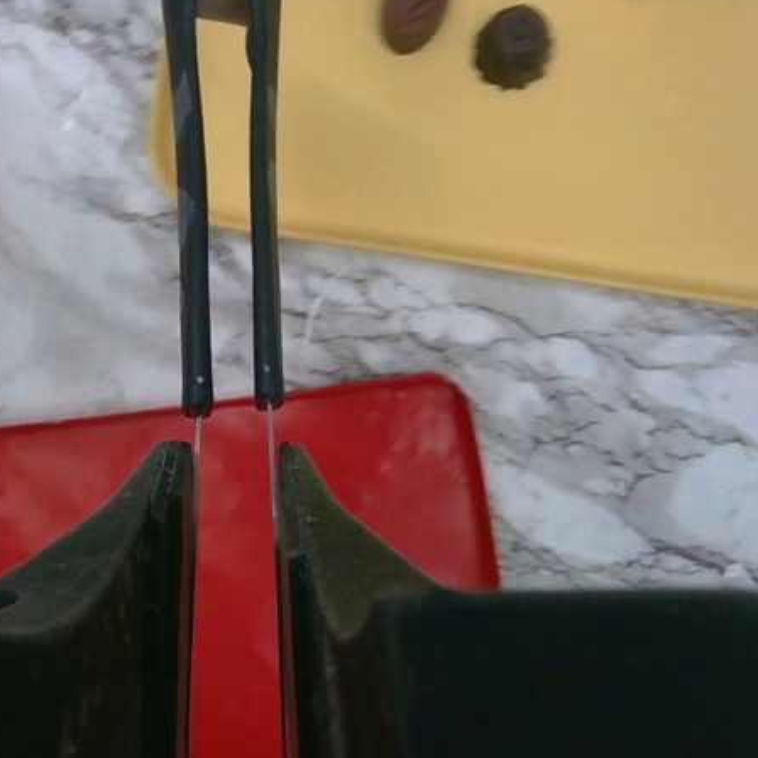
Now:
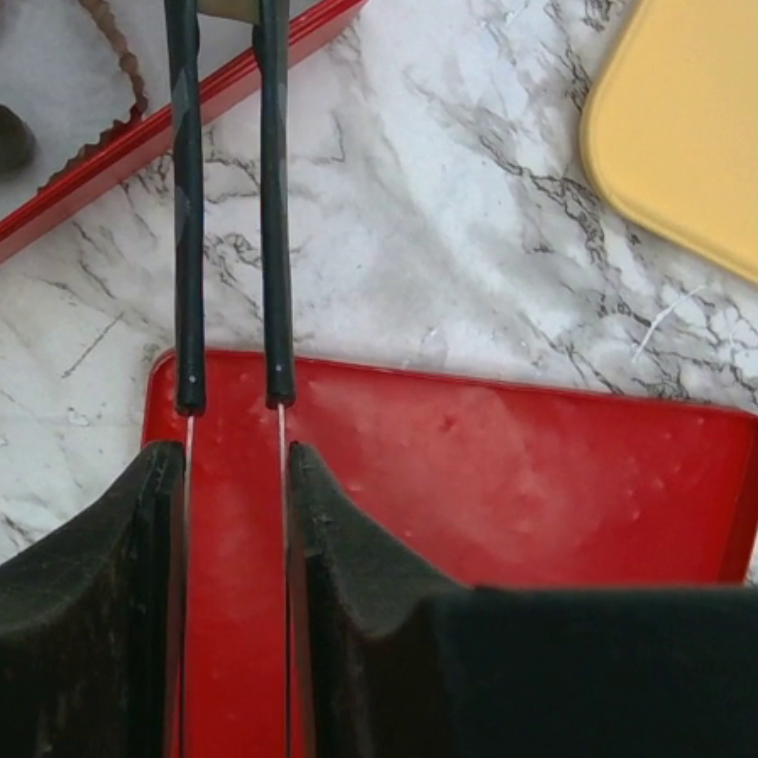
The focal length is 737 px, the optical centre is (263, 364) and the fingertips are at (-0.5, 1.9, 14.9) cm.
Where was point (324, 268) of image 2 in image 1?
out of view
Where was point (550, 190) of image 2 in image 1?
[166, 224]
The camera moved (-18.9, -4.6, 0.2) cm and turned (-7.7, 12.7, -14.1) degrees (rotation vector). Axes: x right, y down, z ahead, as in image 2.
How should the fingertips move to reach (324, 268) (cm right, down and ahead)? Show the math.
Match in image 1: out of view, so can't triangulate
Depth ≈ 26.9 cm
Right of the camera = (x − centre x) × depth ÷ focal length = (324 − 263) × 26.9 ÷ 737 = 2.2 cm
Down from the camera = (y − centre y) × depth ÷ focal length = (268 − 364) × 26.9 ÷ 737 = -3.5 cm
Offset = (right, down, depth) − fingertips = (2.2, -3.5, 26.9) − (-0.5, 1.9, 14.9) = (2.7, -5.4, 12.0) cm
If I closed now, would that point be between the fingertips? no
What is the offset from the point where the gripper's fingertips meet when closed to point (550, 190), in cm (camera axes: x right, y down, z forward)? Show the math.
Match in image 1: (166, 224)
Lens distortion: small
Corrected for the turn = (166, 224) rotated by (7.7, -12.7, 14.1) degrees = (41, 66)
Parallax in x = 41 − 550 = -509 px
Pixels from centre = 41 − 263 = -222 px
Depth = (focal length × move right − pixels from centre × move ahead) ÷ parallax = (737 × (-18.9) − (-222) × 0.2) ÷ (-509) = (-13929.3 − (-44.4)) ÷ (-509) = -13884.9 ÷ (-509) = 27.3 cm
Right of the camera = (x − centre x) × depth ÷ focal length = (550 − 263) × 27.3 ÷ 737 = 10.6 cm
Down from the camera = (y − centre y) × depth ÷ focal length = (190 − 364) × 27.3 ÷ 737 = -6.4 cm
Offset = (right, down, depth) − fingertips = (10.6, -6.4, 27.3) − (-0.5, 1.9, 14.9) = (11.1, -8.3, 12.4) cm
If I closed now, would that point be between the fingertips? no
